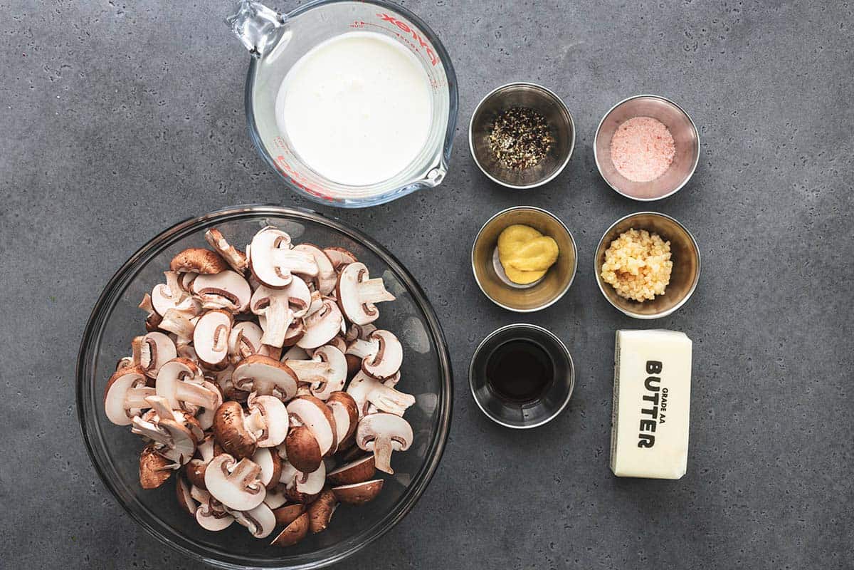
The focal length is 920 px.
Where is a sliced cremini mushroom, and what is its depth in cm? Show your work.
Location: (377, 395)
Edges: (346, 386), (410, 405)
Size in pixels = √((410 - 346)² + (405 - 386)²) = 67 px
Physical size ≈ 3.5 cm
Distance = focal length × physical size / size in pixels = 920 × 3.5 / 67 = 48.1 cm
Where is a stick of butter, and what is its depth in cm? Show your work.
Location: (650, 405)
Edges: (648, 477), (653, 331)
Size in pixels = √((653 - 648)² + (477 - 331)²) = 146 px
Physical size ≈ 8.3 cm
Distance = focal length × physical size / size in pixels = 920 × 8.3 / 146 = 52.3 cm
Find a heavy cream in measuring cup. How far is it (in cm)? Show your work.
Location: (356, 108)
Edges: (276, 117), (430, 98)
Size in pixels = √((430 - 276)² + (117 - 98)²) = 155 px
Physical size ≈ 8.3 cm
Distance = focal length × physical size / size in pixels = 920 × 8.3 / 155 = 49.3 cm
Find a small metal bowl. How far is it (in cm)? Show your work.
Location: (677, 256)
Edges: (653, 212), (656, 318)
Size in pixels = √((656 - 653)² + (318 - 212)²) = 106 px
Physical size ≈ 6.2 cm
Distance = focal length × physical size / size in pixels = 920 × 6.2 / 106 = 53.8 cm
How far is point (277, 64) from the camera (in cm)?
48.9
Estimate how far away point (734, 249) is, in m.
0.550
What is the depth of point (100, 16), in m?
0.534
